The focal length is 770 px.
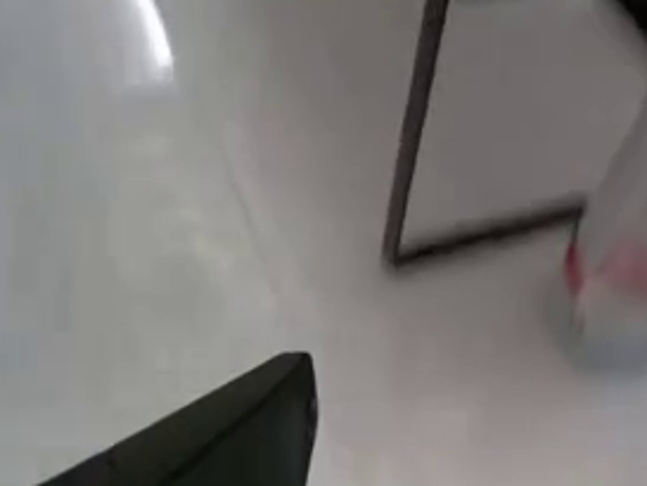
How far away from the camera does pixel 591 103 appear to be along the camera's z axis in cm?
38.3

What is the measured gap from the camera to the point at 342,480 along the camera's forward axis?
26.8cm

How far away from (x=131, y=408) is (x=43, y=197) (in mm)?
98

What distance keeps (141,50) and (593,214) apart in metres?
0.227

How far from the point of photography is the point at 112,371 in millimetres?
289

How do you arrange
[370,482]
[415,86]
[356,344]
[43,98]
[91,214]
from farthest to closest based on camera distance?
[43,98] → [91,214] → [356,344] → [370,482] → [415,86]

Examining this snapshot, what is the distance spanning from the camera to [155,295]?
306mm

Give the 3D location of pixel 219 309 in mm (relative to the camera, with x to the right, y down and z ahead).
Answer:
(-37, 25, 304)

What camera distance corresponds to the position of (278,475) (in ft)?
0.310

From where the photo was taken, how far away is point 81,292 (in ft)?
1.004

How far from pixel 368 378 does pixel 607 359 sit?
0.307 feet

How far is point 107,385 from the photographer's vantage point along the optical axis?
285mm

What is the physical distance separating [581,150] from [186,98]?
18.6cm

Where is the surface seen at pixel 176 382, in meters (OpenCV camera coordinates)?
(-0.050, 0.050, 0.287)

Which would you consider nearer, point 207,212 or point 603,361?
point 603,361

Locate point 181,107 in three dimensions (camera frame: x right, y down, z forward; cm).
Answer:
(-6.0, -5.9, 36.2)

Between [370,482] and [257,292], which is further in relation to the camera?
[257,292]

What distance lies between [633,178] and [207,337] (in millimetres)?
164

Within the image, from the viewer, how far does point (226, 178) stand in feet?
1.116

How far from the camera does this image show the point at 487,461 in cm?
27.3

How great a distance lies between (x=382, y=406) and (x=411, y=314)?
41 mm

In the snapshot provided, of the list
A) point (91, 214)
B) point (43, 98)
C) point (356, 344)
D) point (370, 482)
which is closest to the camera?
point (370, 482)
